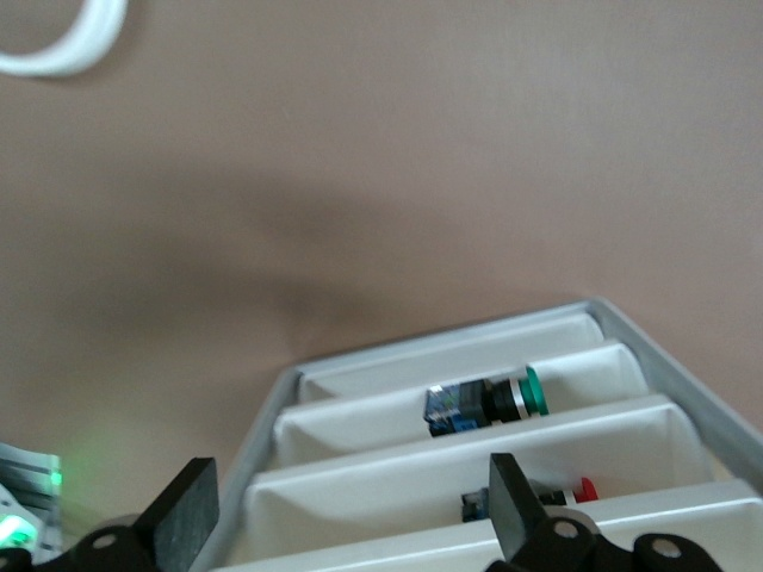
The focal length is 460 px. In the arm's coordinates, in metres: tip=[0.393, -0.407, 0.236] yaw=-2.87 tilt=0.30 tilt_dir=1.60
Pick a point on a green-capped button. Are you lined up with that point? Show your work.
Green-capped button: at (489, 402)
Going straight down, the gripper lands at: (393, 258)
Offset right in the picture ≈ 0.069 m
Offset up in the picture ≈ -0.064 m
Picture right, in the arm's axes = (cos(yaw), sin(yaw)) = (cos(-2.87), sin(-2.87)) = (-0.963, -0.268)
Picture up, in the arm's axes = (-sin(yaw), cos(yaw)) = (0.268, -0.963)
Move = offset right × picture right + offset up × picture up = 0.069 × (-0.963, -0.268) + (-0.064) × (0.268, -0.963) = (-0.084, 0.043) m
New position = tip + move = (0.393, -0.407) + (-0.084, 0.043) = (0.309, -0.364) m
Distance to move = √((-0.084)² + 0.043²) = 0.094 m
Lined up (within 0.02 m)? 0.094 ≥ 0.02, so no
